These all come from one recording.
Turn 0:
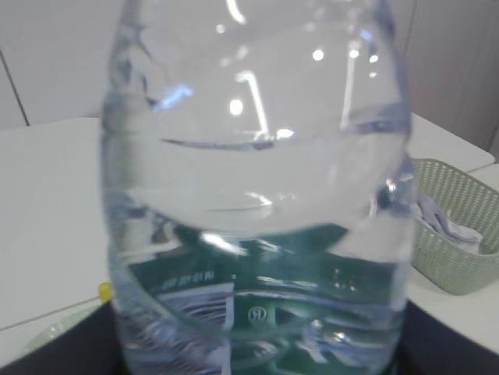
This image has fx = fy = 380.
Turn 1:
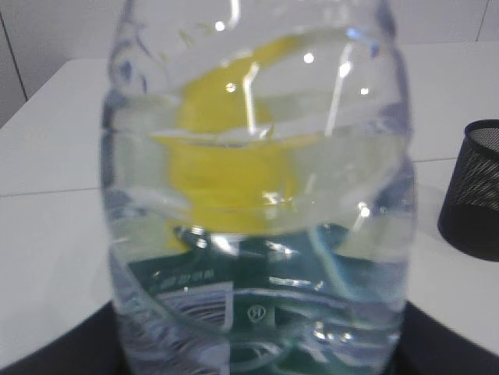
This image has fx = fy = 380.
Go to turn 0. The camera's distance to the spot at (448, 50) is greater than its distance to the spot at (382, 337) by 126.1 centimetres.
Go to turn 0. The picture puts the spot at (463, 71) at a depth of 143.3 centimetres.
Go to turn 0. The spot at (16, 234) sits 62.8 centimetres from the camera.
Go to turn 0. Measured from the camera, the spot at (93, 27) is 89.2 centimetres away.
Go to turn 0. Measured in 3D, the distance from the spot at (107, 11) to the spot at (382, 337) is 96.9 centimetres.
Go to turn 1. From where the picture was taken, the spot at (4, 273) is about 35.2 centimetres away.
